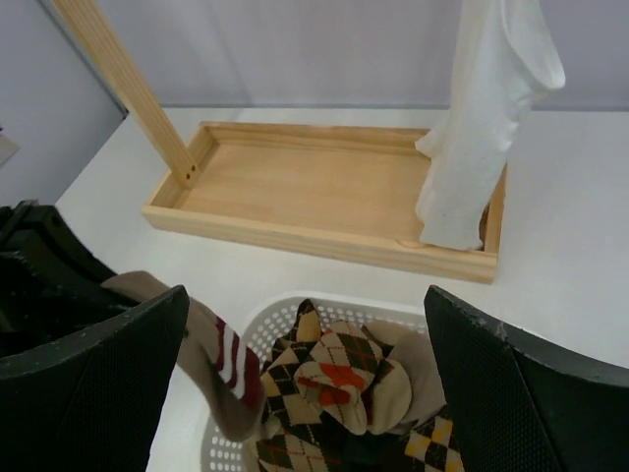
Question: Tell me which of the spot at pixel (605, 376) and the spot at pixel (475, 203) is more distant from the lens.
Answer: The spot at pixel (475, 203).

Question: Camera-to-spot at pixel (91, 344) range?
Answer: ~3.5 inches.

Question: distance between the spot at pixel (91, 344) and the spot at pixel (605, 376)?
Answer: ~4.2 inches.

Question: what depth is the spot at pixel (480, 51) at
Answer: ~10.1 inches.

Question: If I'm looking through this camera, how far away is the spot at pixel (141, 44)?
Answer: ~33.4 inches.

